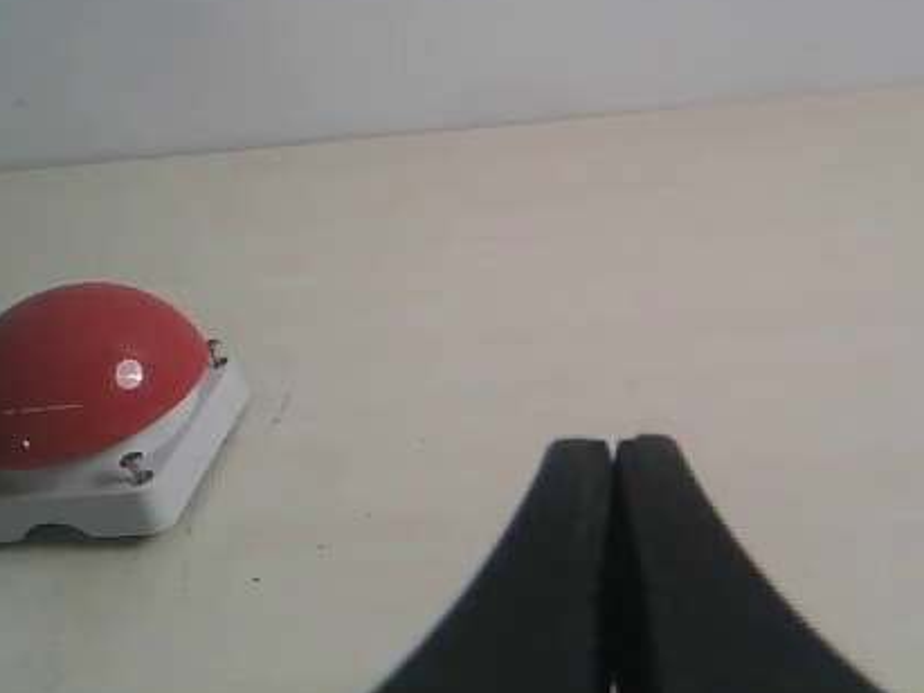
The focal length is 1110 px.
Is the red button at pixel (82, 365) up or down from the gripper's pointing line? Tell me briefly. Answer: The gripper should go down.
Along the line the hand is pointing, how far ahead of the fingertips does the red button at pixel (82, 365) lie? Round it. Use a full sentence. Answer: The forward distance from the fingertips along the gripper's axis to the red button at pixel (82, 365) is 25 centimetres.
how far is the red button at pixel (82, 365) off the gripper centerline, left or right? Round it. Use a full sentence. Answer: Taken left-right from the claw, the red button at pixel (82, 365) is located 18 centimetres to the left.
